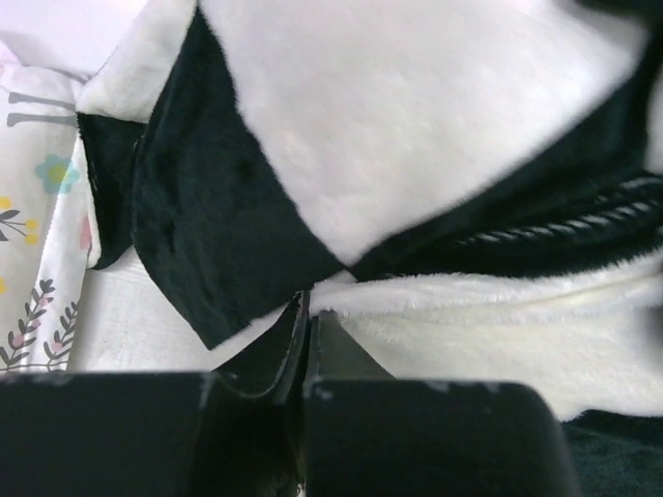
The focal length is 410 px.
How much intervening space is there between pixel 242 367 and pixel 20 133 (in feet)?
0.804

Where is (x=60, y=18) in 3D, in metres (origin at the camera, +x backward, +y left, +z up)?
(-0.306, 0.204, 0.179)

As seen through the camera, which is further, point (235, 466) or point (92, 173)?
point (92, 173)

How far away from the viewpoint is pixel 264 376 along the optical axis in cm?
7.4

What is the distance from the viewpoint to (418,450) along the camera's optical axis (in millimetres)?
29

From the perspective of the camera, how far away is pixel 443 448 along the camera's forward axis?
0.029 meters

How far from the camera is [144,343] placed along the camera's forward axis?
1.040ft

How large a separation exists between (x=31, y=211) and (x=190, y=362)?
15.6 cm

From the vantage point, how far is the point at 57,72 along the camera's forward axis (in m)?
0.253

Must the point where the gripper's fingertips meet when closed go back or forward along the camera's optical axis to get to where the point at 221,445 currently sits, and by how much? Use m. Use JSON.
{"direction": "back", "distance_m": 0.109}

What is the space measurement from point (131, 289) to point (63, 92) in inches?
5.65

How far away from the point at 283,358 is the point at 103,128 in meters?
0.242

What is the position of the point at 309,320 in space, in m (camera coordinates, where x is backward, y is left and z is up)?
(-0.113, 0.006, -0.019)

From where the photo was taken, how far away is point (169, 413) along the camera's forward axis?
0.031m

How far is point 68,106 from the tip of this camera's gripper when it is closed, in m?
0.222

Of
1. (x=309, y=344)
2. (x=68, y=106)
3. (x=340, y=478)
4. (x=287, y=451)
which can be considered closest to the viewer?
(x=340, y=478)

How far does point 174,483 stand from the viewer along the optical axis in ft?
0.096

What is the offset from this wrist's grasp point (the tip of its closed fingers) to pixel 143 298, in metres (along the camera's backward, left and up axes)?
(-0.167, 0.140, -0.018)

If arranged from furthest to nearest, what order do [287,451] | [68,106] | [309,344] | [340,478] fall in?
1. [68,106]
2. [309,344]
3. [287,451]
4. [340,478]

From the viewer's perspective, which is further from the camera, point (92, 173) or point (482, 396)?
point (92, 173)

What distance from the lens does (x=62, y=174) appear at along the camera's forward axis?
25.8 cm

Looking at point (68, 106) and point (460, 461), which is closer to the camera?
point (460, 461)

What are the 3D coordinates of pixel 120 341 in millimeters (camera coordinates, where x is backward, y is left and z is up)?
(-313, 161, -68)

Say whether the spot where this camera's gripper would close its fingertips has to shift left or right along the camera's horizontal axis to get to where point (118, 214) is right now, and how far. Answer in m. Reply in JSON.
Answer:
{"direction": "left", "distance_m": 0.142}

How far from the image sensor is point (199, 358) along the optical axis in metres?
0.328

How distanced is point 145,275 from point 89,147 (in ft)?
0.338
